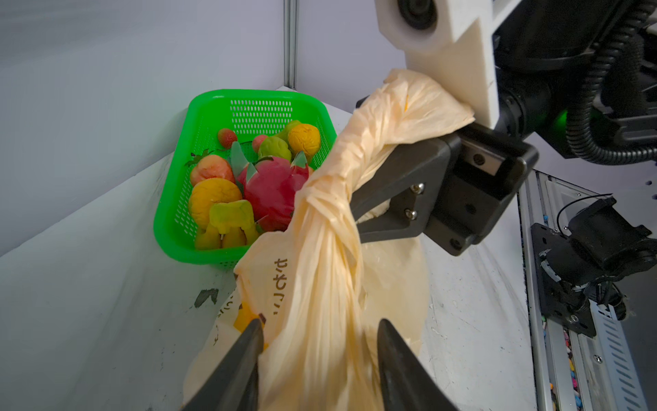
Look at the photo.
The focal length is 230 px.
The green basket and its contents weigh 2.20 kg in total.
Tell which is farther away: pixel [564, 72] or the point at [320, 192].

pixel [564, 72]

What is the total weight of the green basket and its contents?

The green basket and its contents weigh 2.20 kg in total.

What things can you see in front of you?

I can see a green basket of colourful fruit and vegetable-like items, a pale orange plastic bag, a black robot gripper and a white table.

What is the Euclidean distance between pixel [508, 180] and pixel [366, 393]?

11.0 cm

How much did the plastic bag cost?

I can't tell what the bag cost from a photo.

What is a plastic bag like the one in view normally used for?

It is normally used for holding and carrying items such as groceries.

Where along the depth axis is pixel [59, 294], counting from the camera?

30.1 cm

